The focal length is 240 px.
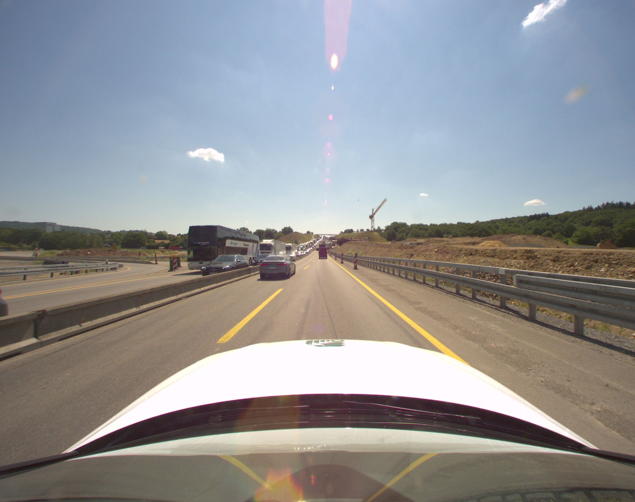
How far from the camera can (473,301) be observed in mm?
7674

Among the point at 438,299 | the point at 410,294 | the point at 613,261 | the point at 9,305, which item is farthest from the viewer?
the point at 613,261

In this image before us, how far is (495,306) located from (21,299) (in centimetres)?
1104

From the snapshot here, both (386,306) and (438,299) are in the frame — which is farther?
(438,299)

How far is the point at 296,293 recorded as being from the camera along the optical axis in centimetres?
889

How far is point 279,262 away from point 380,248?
1785 inches

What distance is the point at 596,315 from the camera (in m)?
4.10

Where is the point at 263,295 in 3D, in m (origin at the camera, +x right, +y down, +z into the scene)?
(-2.14, 1.66, 8.74)

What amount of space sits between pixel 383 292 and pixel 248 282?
7.20 metres

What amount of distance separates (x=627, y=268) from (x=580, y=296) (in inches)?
375

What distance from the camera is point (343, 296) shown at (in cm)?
817

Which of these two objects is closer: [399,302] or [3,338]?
[3,338]

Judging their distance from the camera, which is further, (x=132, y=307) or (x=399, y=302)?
(x=399, y=302)

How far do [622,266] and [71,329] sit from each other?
59.3ft

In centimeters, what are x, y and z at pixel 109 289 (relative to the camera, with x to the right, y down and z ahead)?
(-969, 180, 1083)

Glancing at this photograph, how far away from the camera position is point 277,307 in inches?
266

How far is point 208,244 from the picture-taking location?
19.4 metres

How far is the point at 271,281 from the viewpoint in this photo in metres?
12.8

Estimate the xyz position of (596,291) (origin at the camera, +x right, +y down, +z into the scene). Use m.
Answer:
(4.81, 0.72, 4.16)

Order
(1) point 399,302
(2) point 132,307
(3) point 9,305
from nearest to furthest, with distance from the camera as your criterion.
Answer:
(3) point 9,305
(2) point 132,307
(1) point 399,302

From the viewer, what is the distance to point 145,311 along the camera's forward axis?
247 inches

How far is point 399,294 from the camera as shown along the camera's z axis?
337 inches

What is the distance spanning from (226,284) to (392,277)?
975 cm
